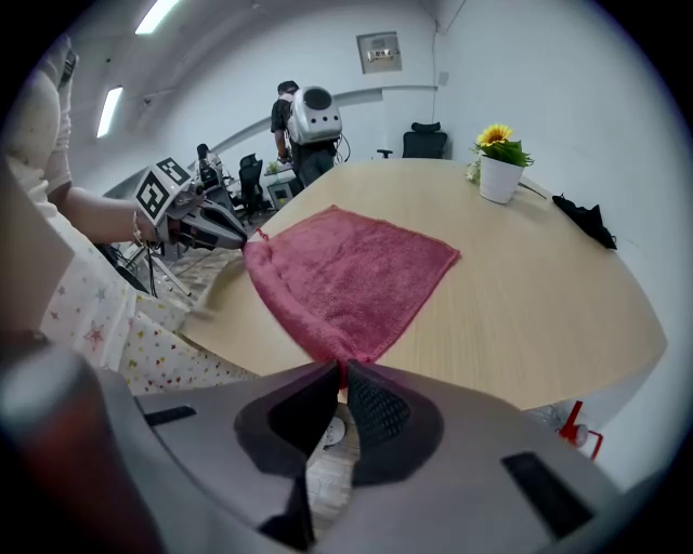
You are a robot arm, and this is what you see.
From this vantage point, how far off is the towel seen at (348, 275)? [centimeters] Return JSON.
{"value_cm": 19.4}
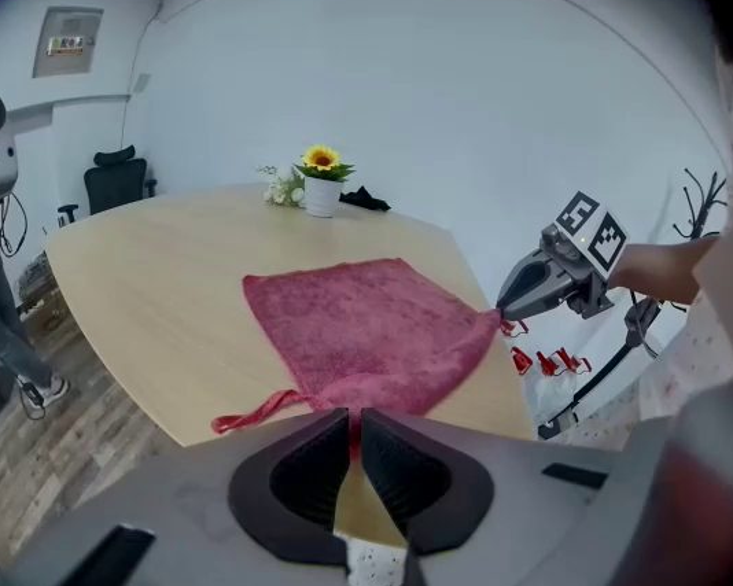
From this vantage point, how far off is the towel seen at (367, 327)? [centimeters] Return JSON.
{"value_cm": 20.5}
